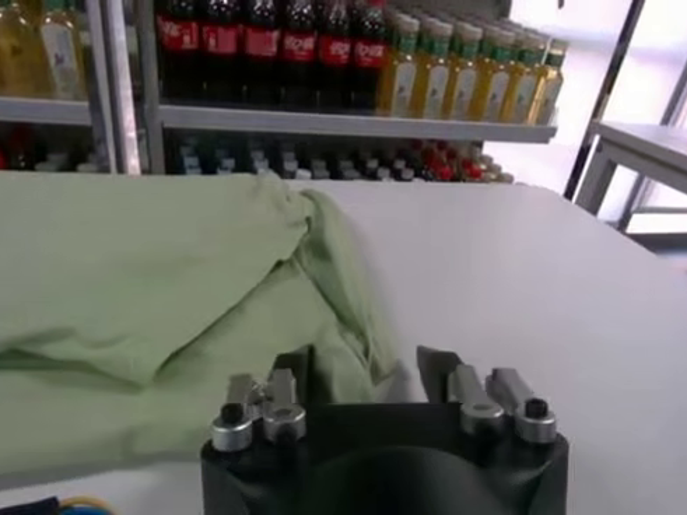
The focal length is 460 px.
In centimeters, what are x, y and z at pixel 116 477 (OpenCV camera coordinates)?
(-8.1, 7.9, 16.5)

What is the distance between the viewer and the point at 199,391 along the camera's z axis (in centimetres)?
20.5

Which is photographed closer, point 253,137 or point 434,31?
point 434,31

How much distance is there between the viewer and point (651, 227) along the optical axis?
2294mm

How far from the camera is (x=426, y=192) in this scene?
447mm

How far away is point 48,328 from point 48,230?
0.349 ft

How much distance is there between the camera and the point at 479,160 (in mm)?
1291

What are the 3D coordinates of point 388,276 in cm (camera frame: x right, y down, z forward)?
(3.0, 1.3, 30.7)

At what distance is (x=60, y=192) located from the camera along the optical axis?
346 millimetres

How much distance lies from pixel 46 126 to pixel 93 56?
15.89 inches

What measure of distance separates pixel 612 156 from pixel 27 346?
3.361 feet

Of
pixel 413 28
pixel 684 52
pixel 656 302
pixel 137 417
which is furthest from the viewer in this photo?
pixel 684 52

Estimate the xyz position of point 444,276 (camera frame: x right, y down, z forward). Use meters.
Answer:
(0.070, 0.013, 0.316)

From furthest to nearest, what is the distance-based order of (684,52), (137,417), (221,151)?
(684,52) → (221,151) → (137,417)

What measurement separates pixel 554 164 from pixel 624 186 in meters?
0.61

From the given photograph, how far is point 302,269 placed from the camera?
30.1cm

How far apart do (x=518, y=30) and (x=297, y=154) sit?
59.9 cm

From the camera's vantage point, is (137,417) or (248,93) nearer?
(137,417)

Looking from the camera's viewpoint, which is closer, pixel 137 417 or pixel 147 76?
pixel 137 417

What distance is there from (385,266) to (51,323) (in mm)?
196

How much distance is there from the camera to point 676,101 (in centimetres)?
192.4

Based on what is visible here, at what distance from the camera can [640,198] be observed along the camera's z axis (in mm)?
2190

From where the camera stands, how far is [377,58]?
0.92 m
